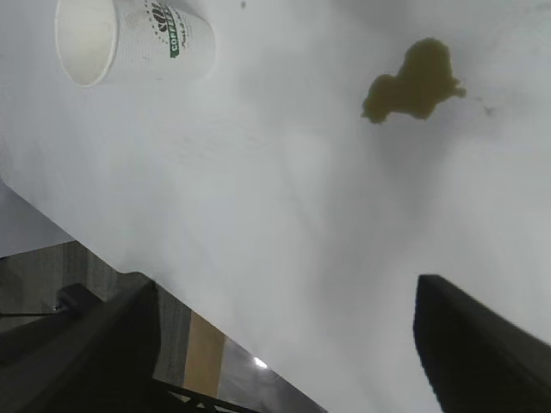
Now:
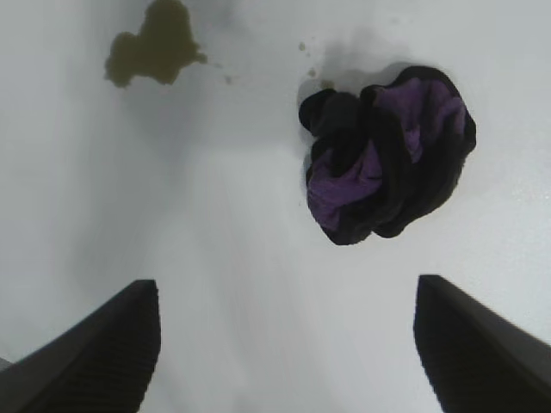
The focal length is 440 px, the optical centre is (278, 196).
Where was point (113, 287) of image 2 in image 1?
[353, 306]
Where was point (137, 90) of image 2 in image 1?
[391, 127]
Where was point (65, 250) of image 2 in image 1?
[313, 268]
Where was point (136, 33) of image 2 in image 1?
[395, 74]
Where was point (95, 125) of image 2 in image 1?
[348, 158]
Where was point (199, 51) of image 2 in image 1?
[457, 86]
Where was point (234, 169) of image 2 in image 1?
[488, 199]
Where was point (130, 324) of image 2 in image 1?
on the gripper
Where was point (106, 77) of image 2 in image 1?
[363, 115]
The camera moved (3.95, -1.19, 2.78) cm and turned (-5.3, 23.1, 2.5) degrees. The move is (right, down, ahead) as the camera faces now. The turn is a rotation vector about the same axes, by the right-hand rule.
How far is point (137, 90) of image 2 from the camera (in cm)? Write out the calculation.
In image 1: (391, 127)
Lens distortion: small
Corrected for the turn = (391, 127) rotated by (5.3, -23.1, -2.5) degrees = (207, 85)
Parallax in x = 207 - 137 = 70 px
Pixels from centre = 207 - 278 = -71 px
Depth = (focal length * move right - pixels from centre * move ahead) / parallax = (440 * 3.95 - (-71) * 2.78) / 70 = (1738 - (-197.38)) / 70 = 1935.38 / 70 = 27.6 cm
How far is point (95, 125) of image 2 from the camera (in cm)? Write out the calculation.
In image 1: (348, 158)
Lens distortion: small
Corrected for the turn = (348, 158) rotated by (5.3, -23.1, -2.5) degrees = (165, 116)
Parallax in x = 165 - 95 = 70 px
Pixels from centre = 165 - 278 = -113 px
Depth = (focal length * move right - pixels from centre * move ahead) / parallax = (440 * 3.95 - (-113) * 2.78) / 70 = (1738 - (-314.14)) / 70 = 2052.14 / 70 = 29.3 cm
